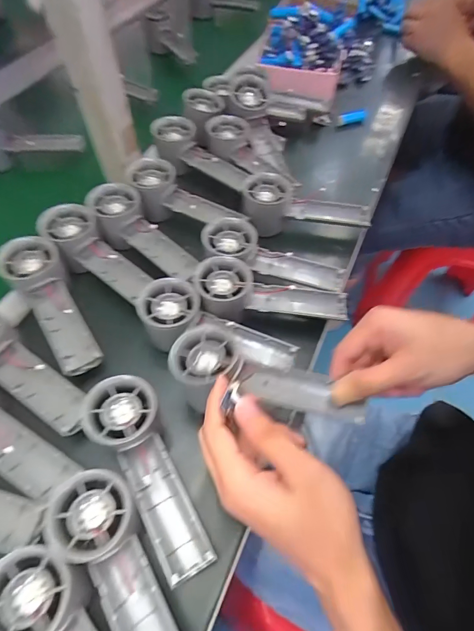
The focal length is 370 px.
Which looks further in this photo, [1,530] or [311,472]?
[1,530]

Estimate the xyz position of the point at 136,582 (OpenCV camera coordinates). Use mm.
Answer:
(-73, 193, 255)

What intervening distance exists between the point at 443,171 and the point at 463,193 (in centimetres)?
7.0

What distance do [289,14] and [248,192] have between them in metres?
0.387

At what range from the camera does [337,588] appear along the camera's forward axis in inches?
8.07

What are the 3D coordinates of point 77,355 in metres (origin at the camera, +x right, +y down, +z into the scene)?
(-0.154, 0.039, 0.352)

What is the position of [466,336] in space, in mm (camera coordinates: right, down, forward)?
(167, 16, 265)

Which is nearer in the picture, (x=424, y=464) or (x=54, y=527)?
(x=54, y=527)

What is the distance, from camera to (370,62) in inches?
29.23

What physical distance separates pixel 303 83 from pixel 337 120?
94 mm

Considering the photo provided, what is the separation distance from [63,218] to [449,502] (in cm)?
57.8

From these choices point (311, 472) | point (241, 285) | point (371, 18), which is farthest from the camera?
point (371, 18)

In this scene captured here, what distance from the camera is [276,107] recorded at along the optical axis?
0.588m

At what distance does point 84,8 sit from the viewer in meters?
0.346

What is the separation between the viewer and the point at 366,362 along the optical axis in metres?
0.296

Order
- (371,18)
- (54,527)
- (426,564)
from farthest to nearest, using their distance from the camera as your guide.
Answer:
(371,18) → (426,564) → (54,527)

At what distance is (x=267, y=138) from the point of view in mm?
540

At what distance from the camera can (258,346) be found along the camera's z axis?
14.37 inches

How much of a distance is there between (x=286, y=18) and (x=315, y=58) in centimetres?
7.7

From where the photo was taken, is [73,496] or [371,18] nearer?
[73,496]

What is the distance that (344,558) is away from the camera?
0.208 m

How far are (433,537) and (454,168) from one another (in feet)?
2.409

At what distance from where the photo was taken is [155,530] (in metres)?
0.268
